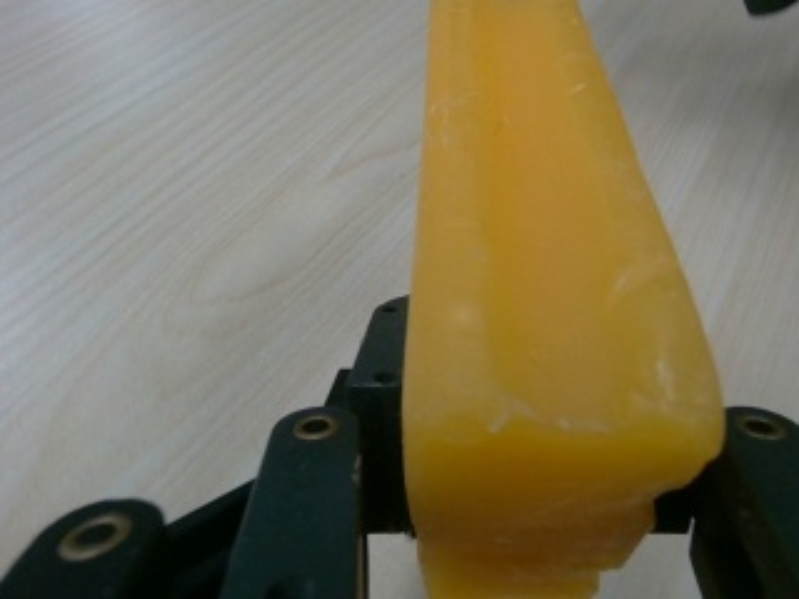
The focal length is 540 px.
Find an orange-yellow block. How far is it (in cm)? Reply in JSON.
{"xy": [563, 418], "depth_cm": 5.8}
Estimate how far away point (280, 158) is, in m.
0.222
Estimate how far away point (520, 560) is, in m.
0.076
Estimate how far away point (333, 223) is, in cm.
20.3
